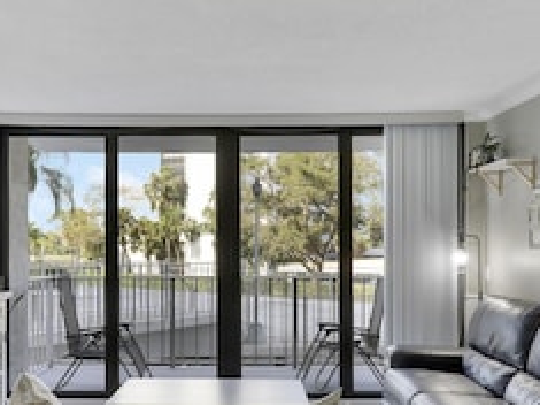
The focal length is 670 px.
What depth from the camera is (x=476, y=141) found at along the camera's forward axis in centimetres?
551

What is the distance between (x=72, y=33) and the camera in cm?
332

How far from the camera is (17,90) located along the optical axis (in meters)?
4.50

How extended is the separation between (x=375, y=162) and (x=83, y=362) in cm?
299

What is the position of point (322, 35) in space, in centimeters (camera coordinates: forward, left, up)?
(343, -25, 82)

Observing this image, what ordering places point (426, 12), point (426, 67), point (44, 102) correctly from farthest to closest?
point (44, 102) → point (426, 67) → point (426, 12)

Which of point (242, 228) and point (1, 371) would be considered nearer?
point (1, 371)

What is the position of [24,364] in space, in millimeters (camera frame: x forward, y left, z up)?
(5449, 2098, -1384)

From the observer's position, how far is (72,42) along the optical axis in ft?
11.4

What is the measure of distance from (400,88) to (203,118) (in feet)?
5.31

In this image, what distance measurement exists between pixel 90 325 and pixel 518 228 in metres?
3.44

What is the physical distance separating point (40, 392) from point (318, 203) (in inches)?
143

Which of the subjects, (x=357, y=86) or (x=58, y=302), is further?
(x=58, y=302)

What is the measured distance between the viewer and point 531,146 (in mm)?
4697

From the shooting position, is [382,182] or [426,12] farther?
[382,182]

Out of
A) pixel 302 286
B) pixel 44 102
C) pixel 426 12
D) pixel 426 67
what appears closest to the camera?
pixel 426 12

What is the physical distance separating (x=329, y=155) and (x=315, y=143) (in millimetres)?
149

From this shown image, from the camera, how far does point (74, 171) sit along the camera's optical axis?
5.51 metres

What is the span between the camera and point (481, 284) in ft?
17.8

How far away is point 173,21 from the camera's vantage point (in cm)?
317

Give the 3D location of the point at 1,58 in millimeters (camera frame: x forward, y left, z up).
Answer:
(3748, 1529, 804)

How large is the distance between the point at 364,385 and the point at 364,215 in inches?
57.8

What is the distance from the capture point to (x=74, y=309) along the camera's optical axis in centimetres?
538
